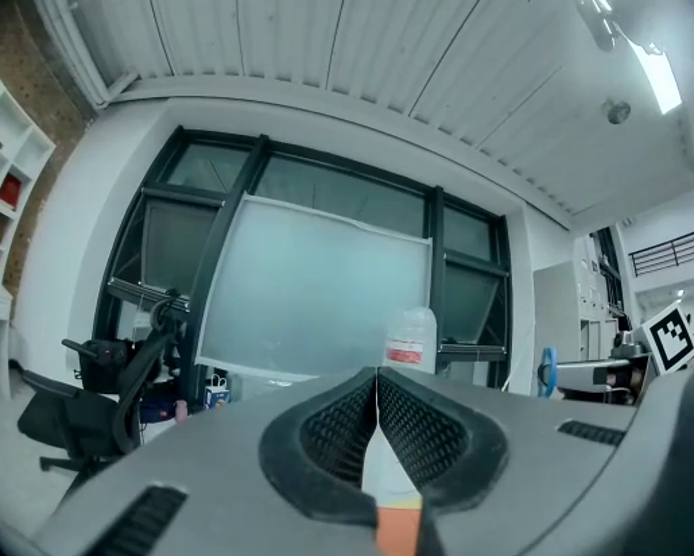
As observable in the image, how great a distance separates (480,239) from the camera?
1.94 meters

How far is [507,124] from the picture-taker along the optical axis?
1132 millimetres

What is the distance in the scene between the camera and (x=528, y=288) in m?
1.47

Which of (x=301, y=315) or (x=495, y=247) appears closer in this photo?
(x=301, y=315)

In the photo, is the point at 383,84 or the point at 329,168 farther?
the point at 329,168

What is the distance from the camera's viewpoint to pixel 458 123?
1302mm

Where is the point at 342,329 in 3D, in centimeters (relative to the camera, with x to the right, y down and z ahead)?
(-3.2, 37.1, 143.7)

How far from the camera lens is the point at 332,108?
130.3cm

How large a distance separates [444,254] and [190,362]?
6.709 feet

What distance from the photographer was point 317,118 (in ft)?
4.35

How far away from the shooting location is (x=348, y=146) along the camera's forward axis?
1.52 meters

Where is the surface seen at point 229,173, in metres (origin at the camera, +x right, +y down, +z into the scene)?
(-1.040, -0.895, 1.561)

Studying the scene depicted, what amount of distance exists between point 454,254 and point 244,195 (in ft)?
5.90

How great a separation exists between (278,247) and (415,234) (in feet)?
3.95

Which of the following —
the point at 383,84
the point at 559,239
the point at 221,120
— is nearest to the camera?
the point at 383,84

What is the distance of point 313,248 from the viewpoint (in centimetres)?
150.1

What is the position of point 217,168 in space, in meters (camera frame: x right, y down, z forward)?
(-1.168, -0.955, 1.547)

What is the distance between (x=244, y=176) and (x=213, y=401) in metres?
1.55

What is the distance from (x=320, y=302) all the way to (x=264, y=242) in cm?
59.6

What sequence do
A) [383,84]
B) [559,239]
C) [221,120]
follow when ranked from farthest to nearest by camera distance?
1. [559,239]
2. [221,120]
3. [383,84]

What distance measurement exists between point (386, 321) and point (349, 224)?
2.664 feet

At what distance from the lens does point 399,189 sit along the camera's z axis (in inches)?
71.96

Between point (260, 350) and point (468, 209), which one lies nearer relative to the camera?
point (260, 350)
